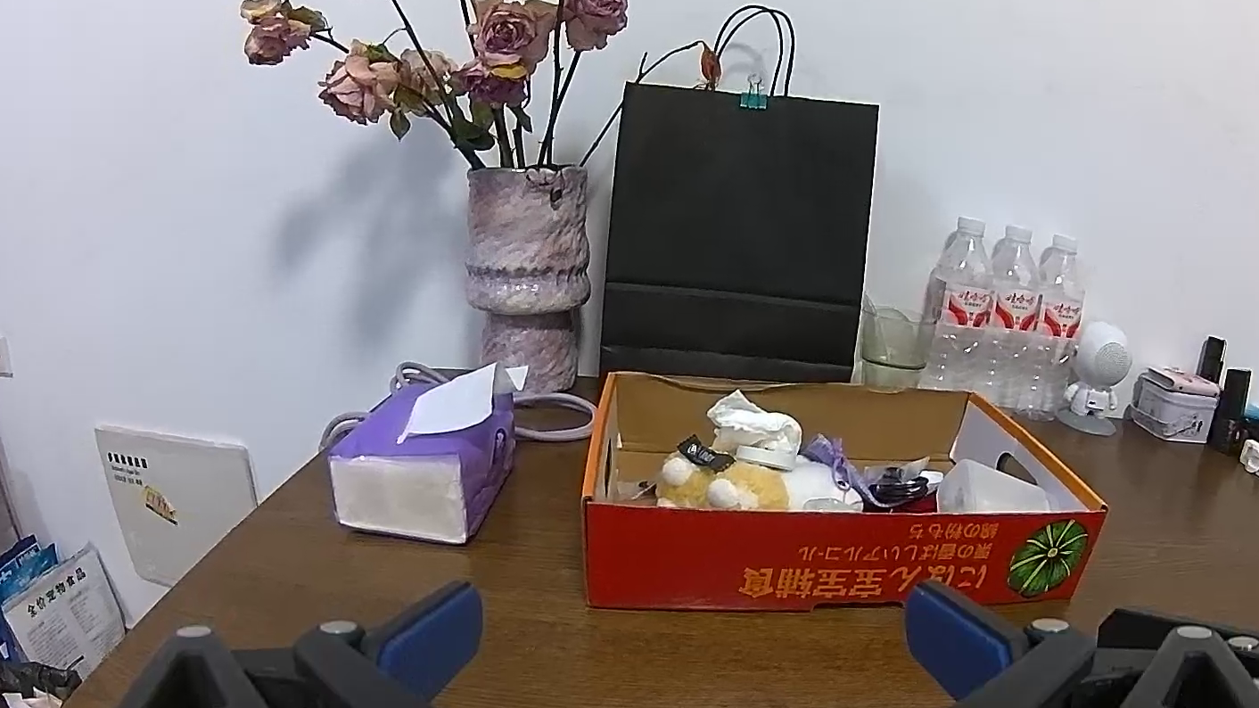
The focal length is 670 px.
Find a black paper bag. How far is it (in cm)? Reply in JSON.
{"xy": [736, 211], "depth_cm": 61.1}
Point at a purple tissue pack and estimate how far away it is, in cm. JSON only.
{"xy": [423, 485], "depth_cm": 39.7}
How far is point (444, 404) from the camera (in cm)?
42.4
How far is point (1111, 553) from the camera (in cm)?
44.5
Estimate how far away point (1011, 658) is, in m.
0.09
